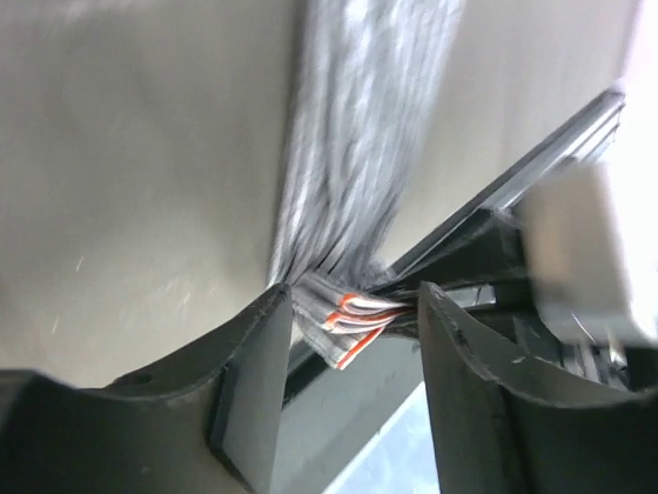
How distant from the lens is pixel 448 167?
0.32 m

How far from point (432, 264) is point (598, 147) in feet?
1.80

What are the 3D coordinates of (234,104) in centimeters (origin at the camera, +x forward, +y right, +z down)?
(17.6, -3.6, -5.5)

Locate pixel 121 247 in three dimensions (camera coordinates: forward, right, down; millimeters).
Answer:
(165, -73, 0)

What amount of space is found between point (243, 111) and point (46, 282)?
9.1cm

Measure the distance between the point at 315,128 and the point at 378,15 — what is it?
5.9cm

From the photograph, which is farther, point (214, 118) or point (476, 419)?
point (214, 118)

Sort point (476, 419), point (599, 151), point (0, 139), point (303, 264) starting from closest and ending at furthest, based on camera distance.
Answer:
point (476, 419) → point (0, 139) → point (303, 264) → point (599, 151)

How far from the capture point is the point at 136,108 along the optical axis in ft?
0.49

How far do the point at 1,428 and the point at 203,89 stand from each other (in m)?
0.15

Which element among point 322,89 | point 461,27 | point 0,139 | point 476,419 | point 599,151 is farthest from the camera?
point 599,151

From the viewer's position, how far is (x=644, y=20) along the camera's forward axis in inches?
22.31

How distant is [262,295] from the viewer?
0.13m

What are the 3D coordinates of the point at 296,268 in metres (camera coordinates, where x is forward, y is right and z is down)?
(0.229, -0.016, 0.011)

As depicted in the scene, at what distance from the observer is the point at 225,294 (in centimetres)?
21.0

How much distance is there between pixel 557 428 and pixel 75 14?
15.0 cm

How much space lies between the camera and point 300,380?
0.945 feet

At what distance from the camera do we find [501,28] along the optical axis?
30.4 cm

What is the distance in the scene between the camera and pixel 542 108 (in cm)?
41.4

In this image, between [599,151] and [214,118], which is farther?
[599,151]

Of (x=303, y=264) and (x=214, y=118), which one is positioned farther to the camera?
(x=303, y=264)

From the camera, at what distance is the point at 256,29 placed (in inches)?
6.72

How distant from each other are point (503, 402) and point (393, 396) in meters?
0.34
